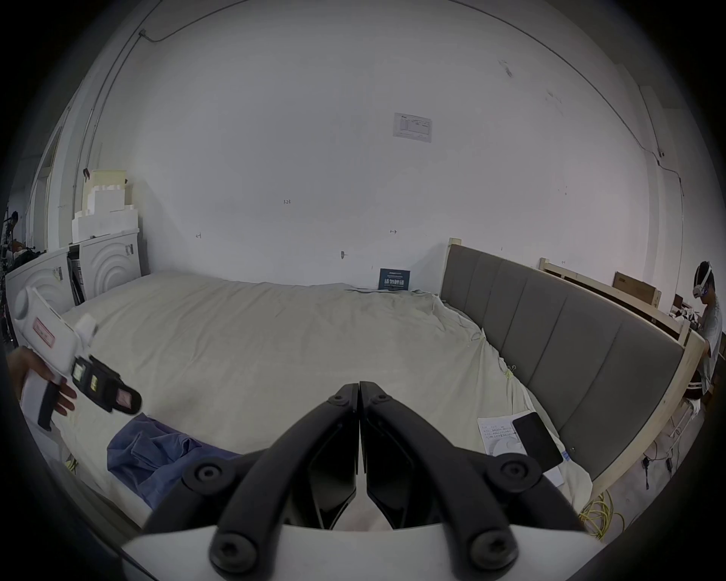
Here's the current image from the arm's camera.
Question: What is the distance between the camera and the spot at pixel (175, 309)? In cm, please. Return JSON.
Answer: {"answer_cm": 67.4}

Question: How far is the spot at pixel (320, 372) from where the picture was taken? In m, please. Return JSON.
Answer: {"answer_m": 0.507}

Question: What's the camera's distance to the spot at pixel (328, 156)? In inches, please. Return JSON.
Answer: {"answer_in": 40.4}

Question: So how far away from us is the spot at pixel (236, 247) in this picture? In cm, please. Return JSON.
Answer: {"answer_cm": 116.2}

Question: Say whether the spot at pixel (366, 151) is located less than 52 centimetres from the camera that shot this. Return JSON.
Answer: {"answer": false}

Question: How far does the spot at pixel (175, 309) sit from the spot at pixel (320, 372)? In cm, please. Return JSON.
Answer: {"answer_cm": 71.1}

